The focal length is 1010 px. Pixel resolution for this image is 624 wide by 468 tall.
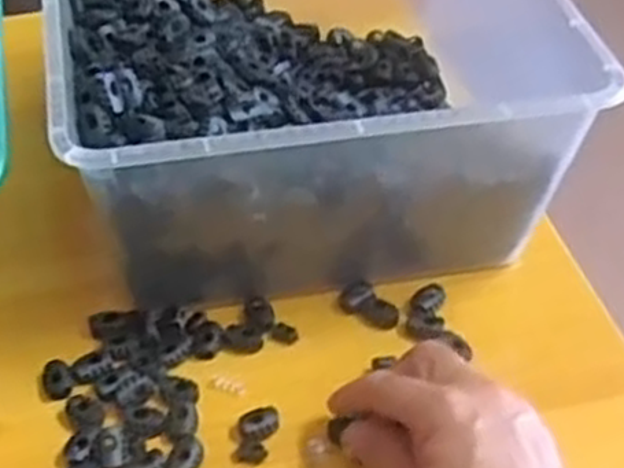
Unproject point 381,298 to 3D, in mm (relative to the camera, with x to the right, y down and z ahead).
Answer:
(42, 39, 602)

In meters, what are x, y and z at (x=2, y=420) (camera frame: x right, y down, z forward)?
(-0.168, 0.101, 0.539)

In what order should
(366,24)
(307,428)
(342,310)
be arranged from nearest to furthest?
(307,428) → (342,310) → (366,24)

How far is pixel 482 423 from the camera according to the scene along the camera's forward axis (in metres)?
0.456

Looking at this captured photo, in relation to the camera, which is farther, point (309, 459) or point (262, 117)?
point (262, 117)

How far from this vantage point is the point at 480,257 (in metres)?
0.619

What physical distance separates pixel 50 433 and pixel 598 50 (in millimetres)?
359

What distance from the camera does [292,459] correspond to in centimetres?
52.4

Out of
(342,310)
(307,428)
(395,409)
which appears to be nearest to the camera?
(395,409)

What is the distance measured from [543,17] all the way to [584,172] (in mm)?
1147

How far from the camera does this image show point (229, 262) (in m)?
0.598

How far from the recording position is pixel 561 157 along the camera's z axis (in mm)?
564

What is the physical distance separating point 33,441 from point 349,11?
41.5cm

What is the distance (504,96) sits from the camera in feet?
2.234

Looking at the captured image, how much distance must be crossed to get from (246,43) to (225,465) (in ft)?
0.985

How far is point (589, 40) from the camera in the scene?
556mm

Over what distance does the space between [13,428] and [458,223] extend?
0.935 ft

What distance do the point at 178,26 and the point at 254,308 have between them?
0.187 meters

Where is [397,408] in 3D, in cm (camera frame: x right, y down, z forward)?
(4.1, 8.3, 47.9)

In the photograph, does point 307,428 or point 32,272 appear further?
point 32,272

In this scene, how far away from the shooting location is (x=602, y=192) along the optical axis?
170.6cm

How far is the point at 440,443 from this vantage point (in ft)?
1.488
